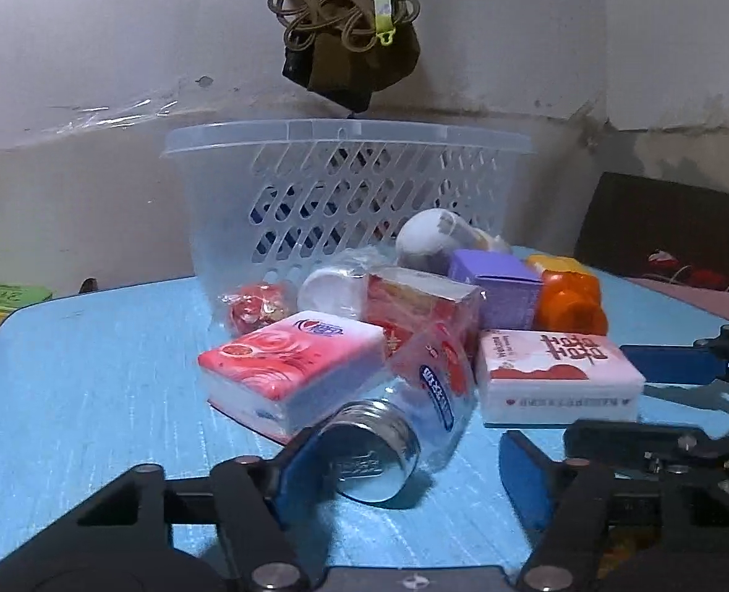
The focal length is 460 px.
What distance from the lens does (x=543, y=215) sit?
1.326 m

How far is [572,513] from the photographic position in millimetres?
73

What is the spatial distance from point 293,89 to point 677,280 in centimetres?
101.9

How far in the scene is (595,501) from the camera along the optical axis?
0.076m

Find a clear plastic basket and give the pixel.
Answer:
(349,186)

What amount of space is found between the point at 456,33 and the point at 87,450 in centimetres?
126.2

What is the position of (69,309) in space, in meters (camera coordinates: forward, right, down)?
(0.345, -0.260, 0.006)

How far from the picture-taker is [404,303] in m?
0.216

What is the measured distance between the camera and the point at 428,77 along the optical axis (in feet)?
3.632

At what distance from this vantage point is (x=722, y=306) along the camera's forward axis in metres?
0.726

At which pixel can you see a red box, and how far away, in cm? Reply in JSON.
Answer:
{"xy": [417, 304], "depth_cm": 21.0}

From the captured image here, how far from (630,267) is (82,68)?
1496mm

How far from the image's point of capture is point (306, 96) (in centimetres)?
102.9

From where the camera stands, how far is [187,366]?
246 millimetres

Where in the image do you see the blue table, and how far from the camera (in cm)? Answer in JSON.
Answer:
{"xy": [71, 390], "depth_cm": 21.3}

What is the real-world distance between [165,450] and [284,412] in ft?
0.189

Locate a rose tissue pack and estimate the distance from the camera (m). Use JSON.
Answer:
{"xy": [294, 371], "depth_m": 0.176}

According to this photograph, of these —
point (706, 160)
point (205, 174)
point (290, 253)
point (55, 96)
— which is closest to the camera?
point (205, 174)

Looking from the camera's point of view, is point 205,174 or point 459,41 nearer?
point 205,174

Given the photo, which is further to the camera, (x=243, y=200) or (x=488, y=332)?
(x=243, y=200)

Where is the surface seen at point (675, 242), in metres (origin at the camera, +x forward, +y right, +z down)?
(1.000, 0.802, -0.157)
